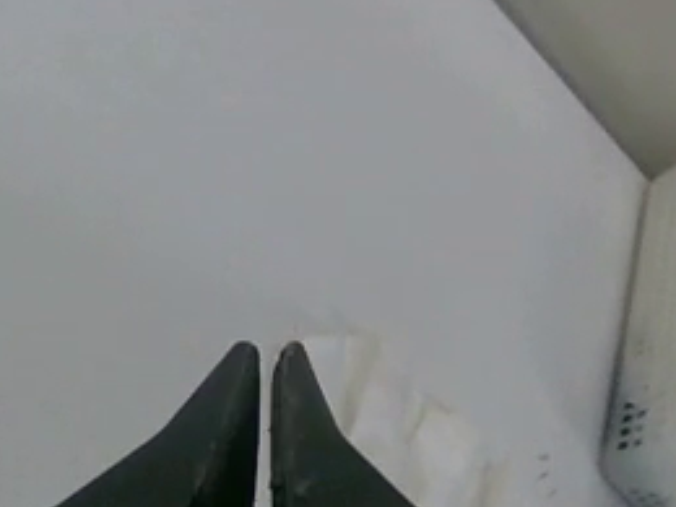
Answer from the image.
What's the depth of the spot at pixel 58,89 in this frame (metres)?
0.423m.
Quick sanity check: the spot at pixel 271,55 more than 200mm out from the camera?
Yes.
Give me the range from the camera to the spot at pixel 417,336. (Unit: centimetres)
57.3cm.
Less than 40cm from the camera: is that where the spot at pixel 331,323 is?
No.
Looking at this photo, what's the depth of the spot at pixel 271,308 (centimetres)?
49.1cm.
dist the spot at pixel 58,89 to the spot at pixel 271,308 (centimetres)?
14.4cm.
